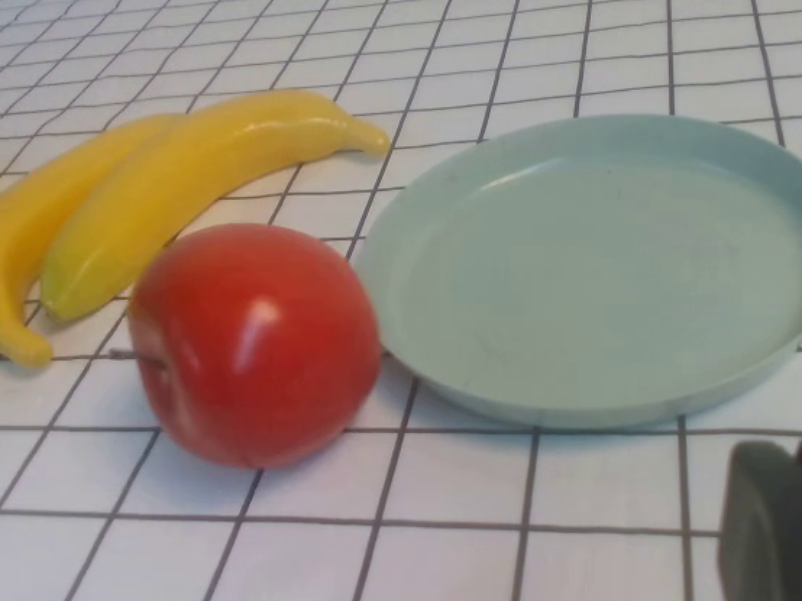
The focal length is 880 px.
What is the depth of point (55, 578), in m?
0.300
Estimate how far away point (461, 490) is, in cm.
29.5
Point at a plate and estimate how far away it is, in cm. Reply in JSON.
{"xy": [613, 270], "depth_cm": 36.2}
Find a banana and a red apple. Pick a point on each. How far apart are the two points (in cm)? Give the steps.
Banana: pixel (239, 139), depth ≈ 44.0 cm
Red apple: pixel (252, 323), depth ≈ 27.6 cm
Difference across the image ≈ 10.6 cm
Depth difference = 44.0 - 27.6 = 16.4 cm
Straight-line distance = sqrt(difference across the image^2 + depth difference^2) = sqrt(10.6^2 + 16.4^2) = 19.5 cm
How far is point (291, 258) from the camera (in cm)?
29.6
